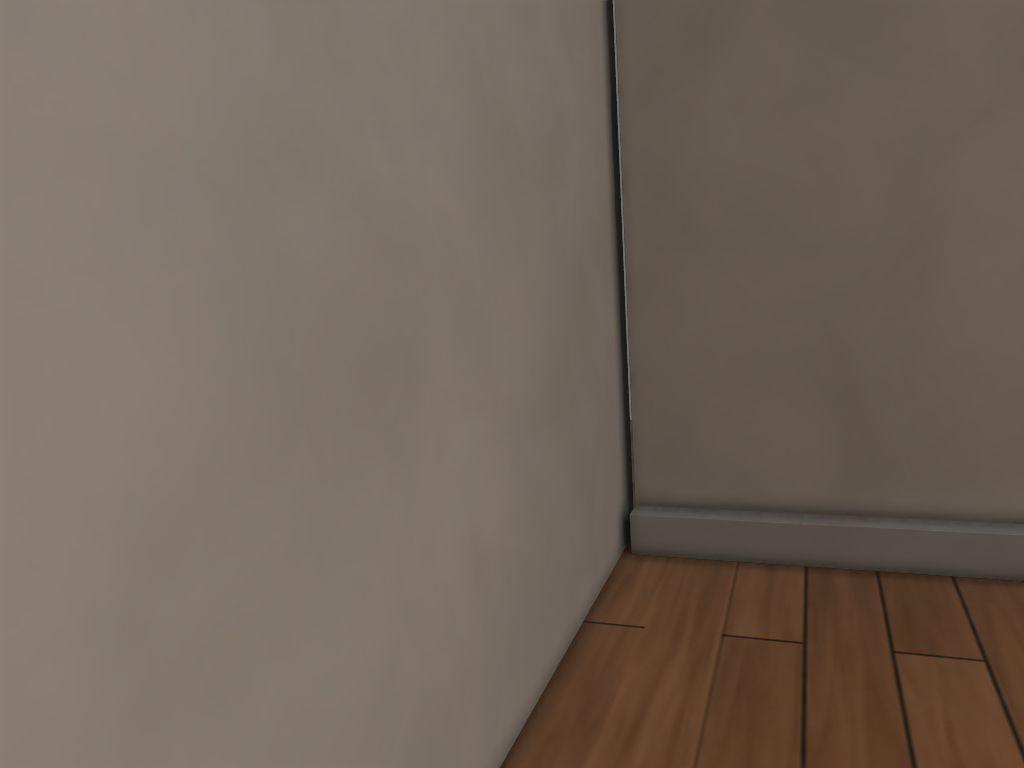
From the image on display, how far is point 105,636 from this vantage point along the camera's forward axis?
47.5 cm

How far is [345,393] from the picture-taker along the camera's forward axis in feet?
2.362

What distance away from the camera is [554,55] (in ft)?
4.297

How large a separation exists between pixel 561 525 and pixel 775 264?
2.259 feet

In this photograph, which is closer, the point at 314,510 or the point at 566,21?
the point at 314,510

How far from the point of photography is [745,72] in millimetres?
1566

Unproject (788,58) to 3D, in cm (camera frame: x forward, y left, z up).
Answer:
(153.7, -51.4, 60.5)

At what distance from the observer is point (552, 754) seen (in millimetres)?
1095

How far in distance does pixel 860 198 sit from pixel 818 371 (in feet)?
1.097

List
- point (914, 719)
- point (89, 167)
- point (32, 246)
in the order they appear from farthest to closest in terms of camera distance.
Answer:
point (914, 719), point (89, 167), point (32, 246)

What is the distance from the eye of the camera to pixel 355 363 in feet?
2.414

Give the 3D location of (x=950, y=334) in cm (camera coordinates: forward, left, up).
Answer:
(153.0, -81.1, 9.2)

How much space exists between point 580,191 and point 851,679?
896mm

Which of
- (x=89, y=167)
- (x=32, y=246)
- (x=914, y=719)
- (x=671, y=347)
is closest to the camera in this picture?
(x=32, y=246)

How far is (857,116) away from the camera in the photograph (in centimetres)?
151.6

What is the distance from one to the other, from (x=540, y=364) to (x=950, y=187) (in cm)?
85.0

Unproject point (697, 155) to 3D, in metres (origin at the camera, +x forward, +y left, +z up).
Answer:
(1.622, -0.364, 0.448)

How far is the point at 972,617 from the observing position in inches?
54.73

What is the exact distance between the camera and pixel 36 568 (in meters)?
0.433

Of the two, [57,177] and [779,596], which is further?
[779,596]

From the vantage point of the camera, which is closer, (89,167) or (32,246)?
(32,246)

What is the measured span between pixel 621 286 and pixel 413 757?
3.764 feet

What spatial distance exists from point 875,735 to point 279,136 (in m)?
1.034
